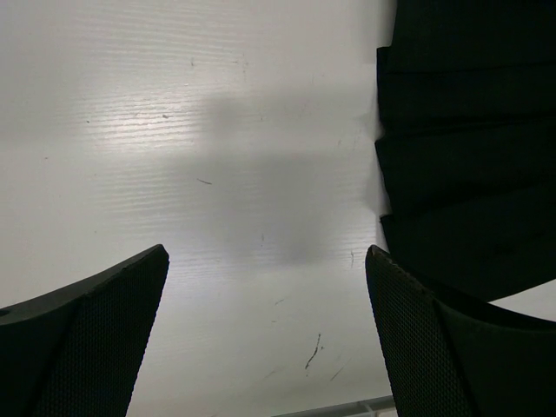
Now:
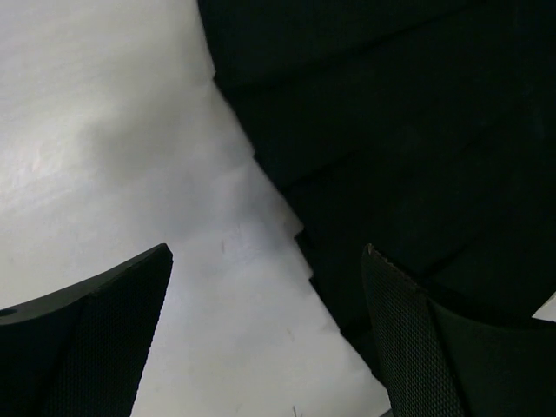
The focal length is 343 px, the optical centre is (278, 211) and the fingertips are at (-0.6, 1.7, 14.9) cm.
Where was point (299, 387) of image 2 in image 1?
[333, 316]
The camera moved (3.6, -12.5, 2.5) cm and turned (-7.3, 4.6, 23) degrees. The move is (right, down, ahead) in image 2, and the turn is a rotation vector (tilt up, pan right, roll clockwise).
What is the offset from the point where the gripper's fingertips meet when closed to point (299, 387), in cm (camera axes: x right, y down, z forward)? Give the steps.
Match in image 1: (333, 316)
Lens distortion: small
Corrected for the turn = (333, 316) rotated by (7.3, -4.6, -23) degrees = (331, 247)
Disparity in y = 247 - 387 = -140 px
Pixels from centre = 247 - 211 = 36 px
Depth = (focal length * move down - pixels from centre * move ahead) / disparity = (343 * (-12.5) - 36 * 2.5) / (-140) = (-4287.5 - 90) / (-140) = -4377.5 / (-140) = 31.3 cm
Right of the camera ~ 2.0 cm
Down from the camera ~ 16.2 cm
Offset = (right, down, depth) - fingertips = (2.0, 16.2, 31.3) - (-0.6, 1.7, 14.9) = (2.6, 14.5, 16.4) cm
Would the fingertips close on that exact spot? no
